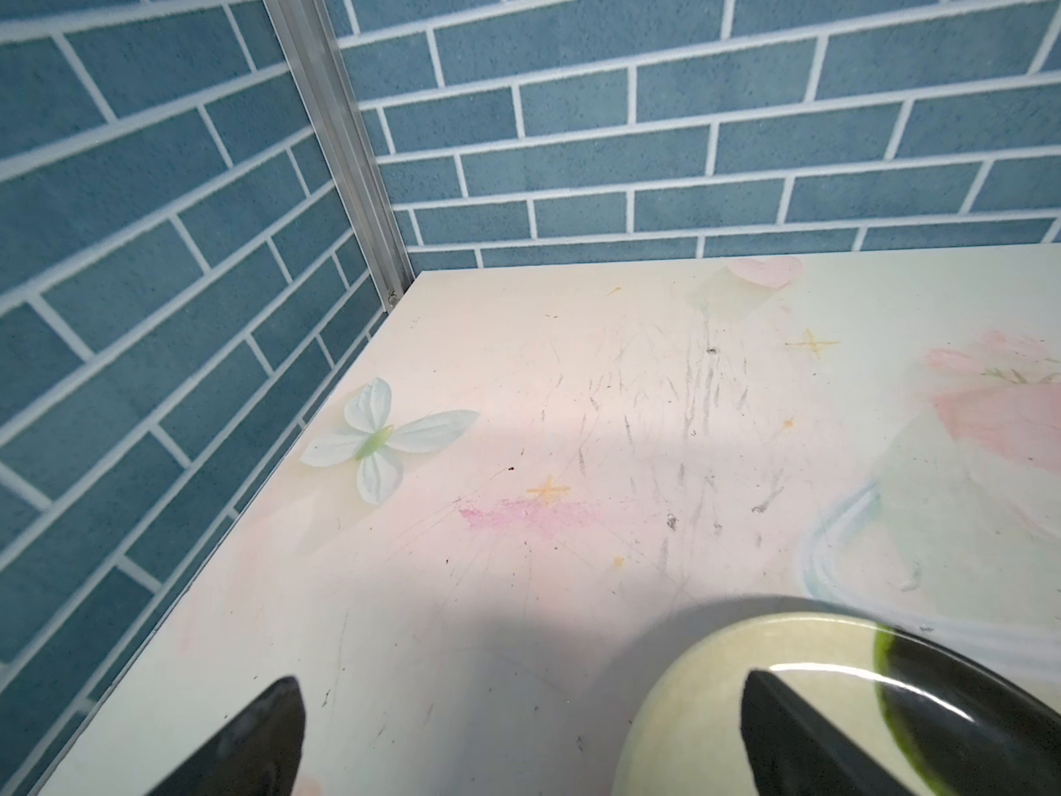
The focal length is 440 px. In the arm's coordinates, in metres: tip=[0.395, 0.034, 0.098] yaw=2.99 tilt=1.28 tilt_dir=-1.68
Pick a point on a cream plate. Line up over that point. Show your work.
Cream plate: pixel (691, 724)
Going straight down, the gripper lands at: (552, 794)
Offset right in the image ≈ 0.052 m
Offset up in the image ≈ 0.017 m
Image right, in the arm's axes = (cos(yaw), sin(yaw)) = (cos(2.99), sin(2.99)) = (-0.989, 0.151)
Image up, in the arm's axes = (-sin(yaw), cos(yaw)) = (-0.151, -0.989)
Move = offset right * image right + offset up * image up = 0.052 * (-0.989, 0.151) + 0.017 * (-0.151, -0.989) = (-0.054, -0.009) m
Goal = tip + move = (0.395, 0.034) + (-0.054, -0.009) = (0.341, 0.025) m
Distance to move = sqrt((-0.054)^2 + (-0.009)^2) = 0.055 m
Lined up before moving (within 0.02 m)? 0.055 >= 0.02, so no
